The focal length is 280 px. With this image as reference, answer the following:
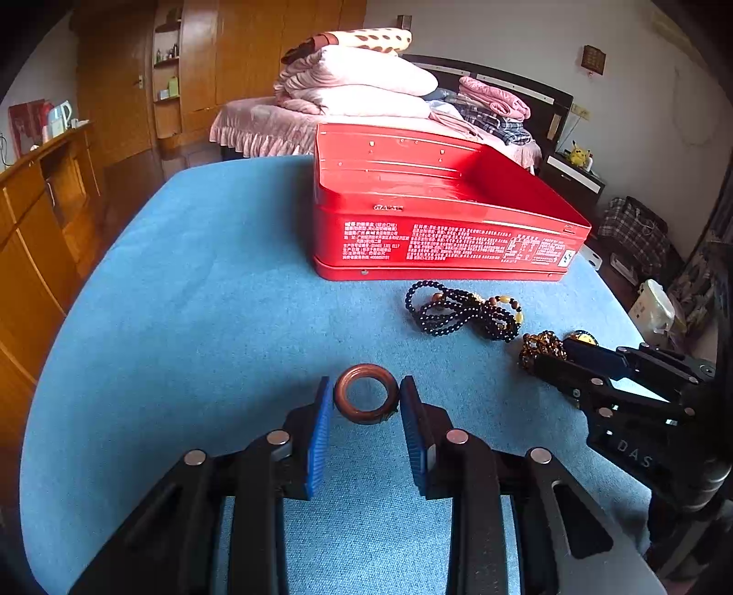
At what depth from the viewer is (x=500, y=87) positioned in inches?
65.76

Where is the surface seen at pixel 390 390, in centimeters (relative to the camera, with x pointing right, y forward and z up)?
(1.1, 12.1, -3.4)

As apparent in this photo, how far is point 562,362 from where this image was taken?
13.7 centimetres

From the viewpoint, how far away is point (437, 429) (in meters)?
0.084

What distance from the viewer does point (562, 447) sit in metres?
0.125

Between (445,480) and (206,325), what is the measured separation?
159 mm

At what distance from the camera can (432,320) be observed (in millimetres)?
171

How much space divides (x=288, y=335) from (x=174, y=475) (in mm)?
112

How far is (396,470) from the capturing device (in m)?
0.116

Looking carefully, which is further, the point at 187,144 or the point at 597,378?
the point at 187,144

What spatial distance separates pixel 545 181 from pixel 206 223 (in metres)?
2.227

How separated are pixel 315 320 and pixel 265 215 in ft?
0.469

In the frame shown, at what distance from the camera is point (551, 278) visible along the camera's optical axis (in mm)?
232

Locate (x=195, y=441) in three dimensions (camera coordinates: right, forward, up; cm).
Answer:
(-8.5, 11.0, -6.4)

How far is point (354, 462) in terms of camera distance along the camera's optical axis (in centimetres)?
11.7

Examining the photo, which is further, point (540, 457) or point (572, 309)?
point (572, 309)

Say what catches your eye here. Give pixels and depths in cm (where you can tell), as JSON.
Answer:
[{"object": "necklace", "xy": [458, 311]}, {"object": "brown wooden ring", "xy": [365, 398]}, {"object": "blue cloth", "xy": [183, 298], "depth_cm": 17.0}]

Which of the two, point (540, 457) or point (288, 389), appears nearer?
point (540, 457)
